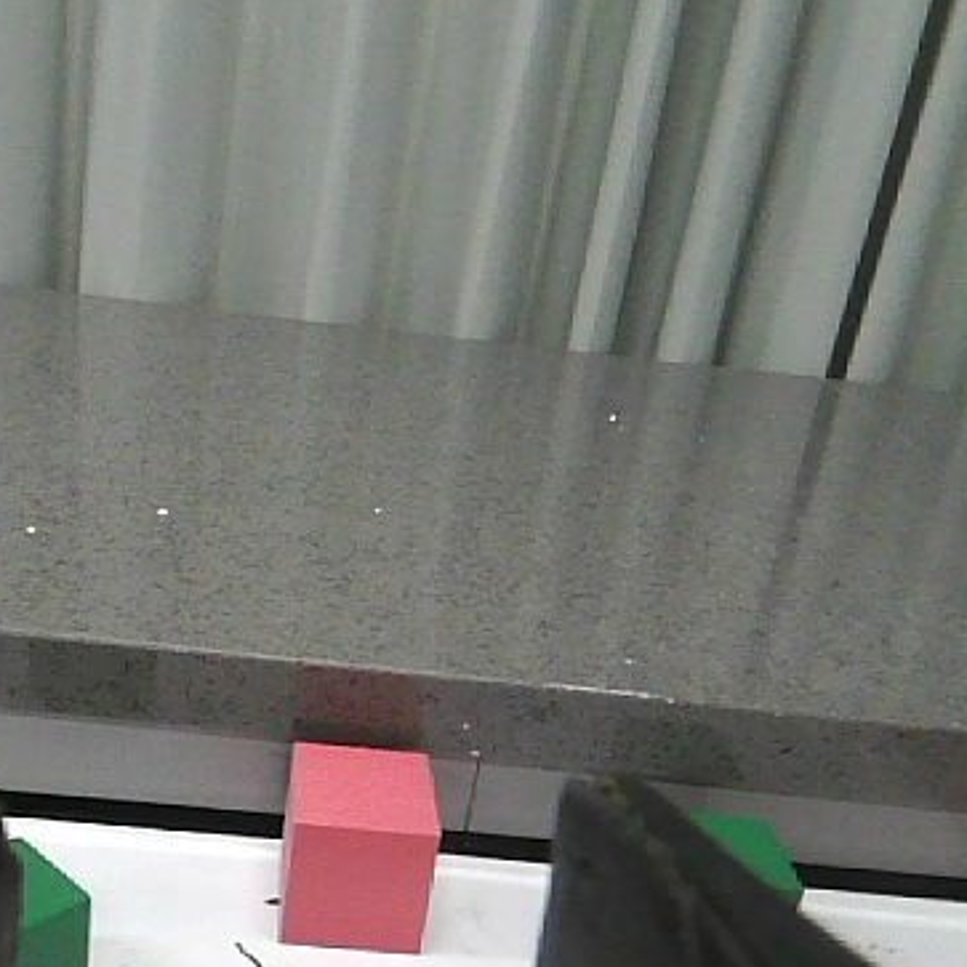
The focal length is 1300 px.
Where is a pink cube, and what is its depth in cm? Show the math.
Location: (363, 832)
Edges: (352, 947), (370, 748)
Size in the image = sqrt((370 - 352)^2 + (947 - 748)^2) = 200 px
Real size ≈ 8.2 cm
Depth = focal length * real size / size in the image = 1300 * 8.2 / 200 = 53.3 cm
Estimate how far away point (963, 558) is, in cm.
78.5
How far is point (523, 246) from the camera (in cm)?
114.9
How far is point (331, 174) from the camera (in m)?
1.097
